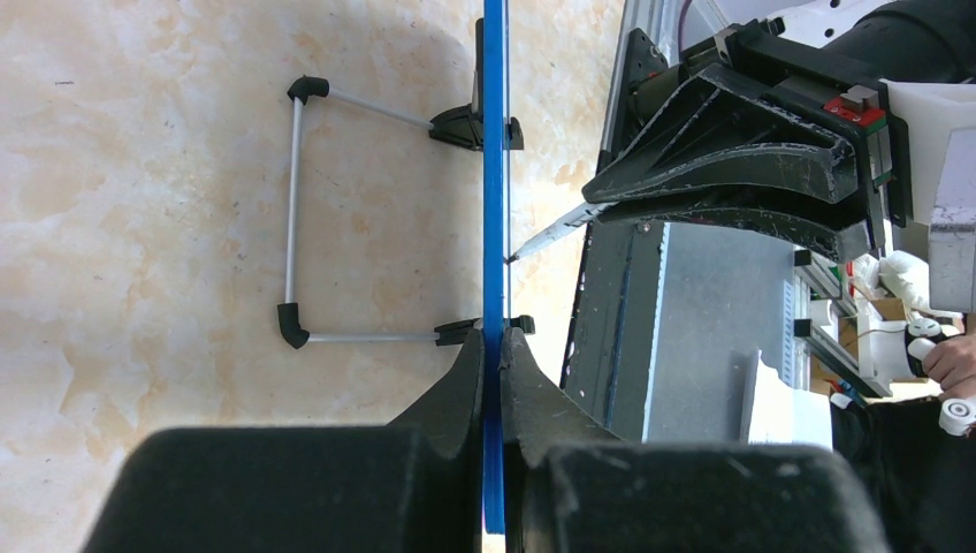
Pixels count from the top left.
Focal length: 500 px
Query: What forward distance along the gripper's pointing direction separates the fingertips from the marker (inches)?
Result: approximately 4.5 in
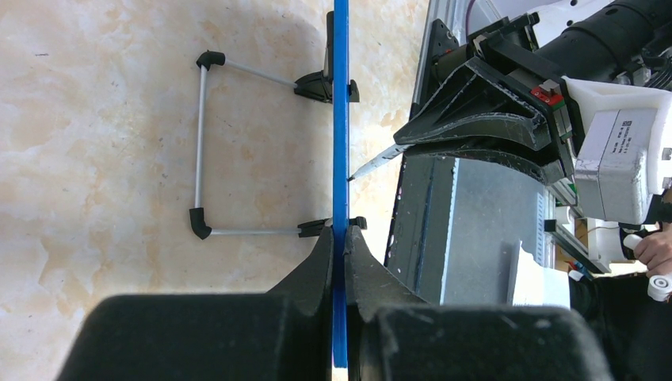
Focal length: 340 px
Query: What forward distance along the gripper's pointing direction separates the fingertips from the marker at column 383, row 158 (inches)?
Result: approximately 5.1 in
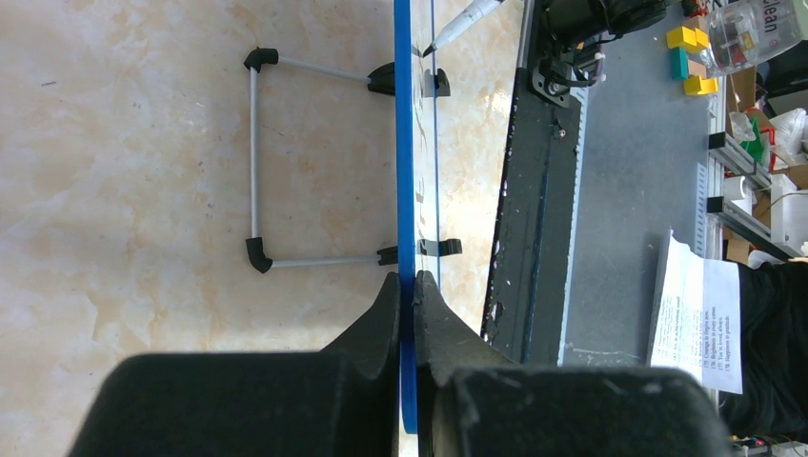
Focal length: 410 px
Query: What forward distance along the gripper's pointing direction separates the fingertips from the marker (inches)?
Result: approximately 5.2 in
